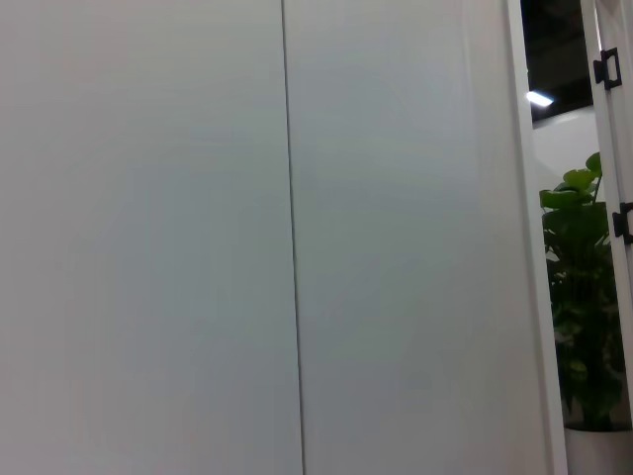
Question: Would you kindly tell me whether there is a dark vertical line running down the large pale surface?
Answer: Yes, a thin dark line runs down the large pale surface.

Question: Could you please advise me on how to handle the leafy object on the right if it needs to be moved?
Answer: Please lift it by its pot from below and keep it upright, taking care not to pull on the leaves.

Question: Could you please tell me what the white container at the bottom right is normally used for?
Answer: It is normally used for holding a growing plant and its soil.

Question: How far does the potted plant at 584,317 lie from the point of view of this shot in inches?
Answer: Roughly 119.6 inches.

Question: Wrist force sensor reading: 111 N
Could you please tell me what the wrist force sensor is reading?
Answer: The wrist force sensor is reading 111 N.

